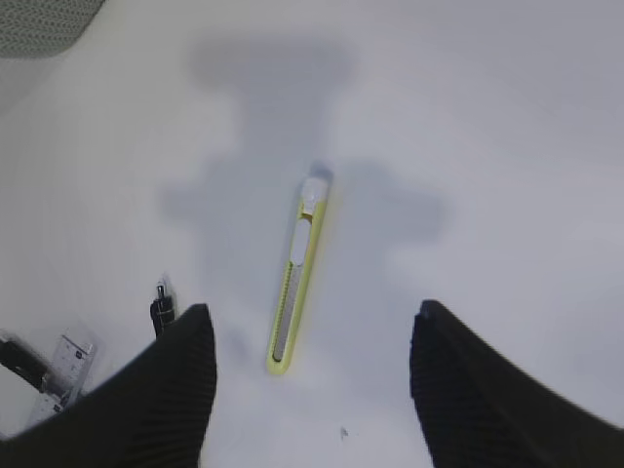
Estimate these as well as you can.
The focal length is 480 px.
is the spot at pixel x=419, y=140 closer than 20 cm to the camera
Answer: Nope
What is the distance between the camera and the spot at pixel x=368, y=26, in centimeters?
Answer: 26.4 cm
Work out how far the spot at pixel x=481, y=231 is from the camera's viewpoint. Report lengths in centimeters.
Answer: 25.8 cm
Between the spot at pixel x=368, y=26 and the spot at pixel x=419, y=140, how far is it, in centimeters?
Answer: 6.9 cm
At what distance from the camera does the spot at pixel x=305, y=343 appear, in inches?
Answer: 11.7 in
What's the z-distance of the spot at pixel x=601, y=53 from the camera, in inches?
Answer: 9.1 in
